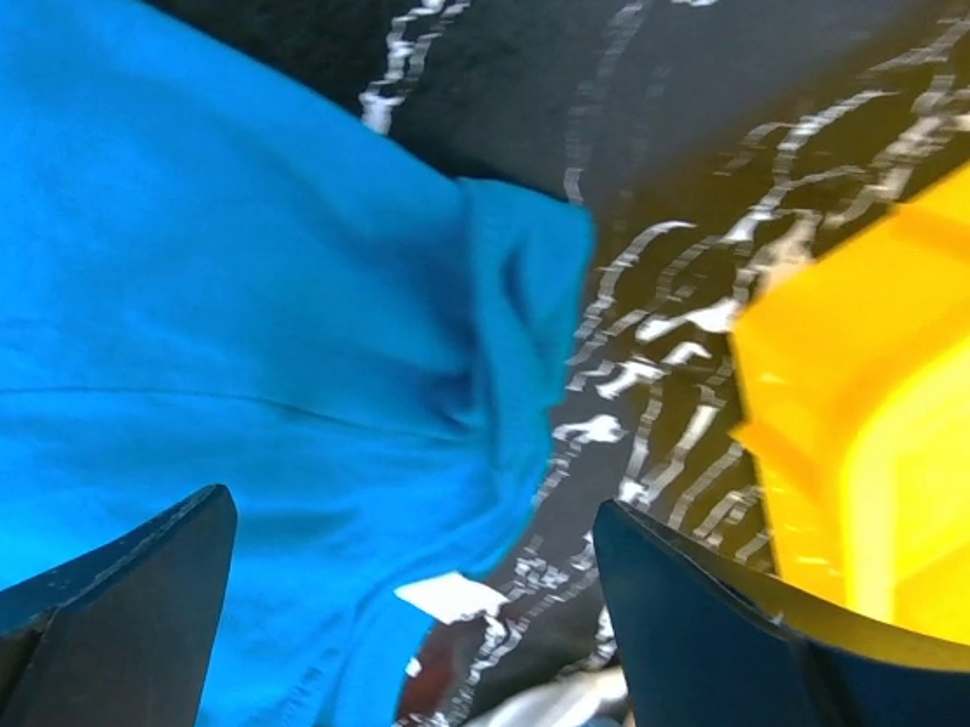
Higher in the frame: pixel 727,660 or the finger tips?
The finger tips
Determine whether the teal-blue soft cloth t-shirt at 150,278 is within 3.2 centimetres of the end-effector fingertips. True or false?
False
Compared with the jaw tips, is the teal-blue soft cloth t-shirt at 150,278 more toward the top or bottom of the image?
Top
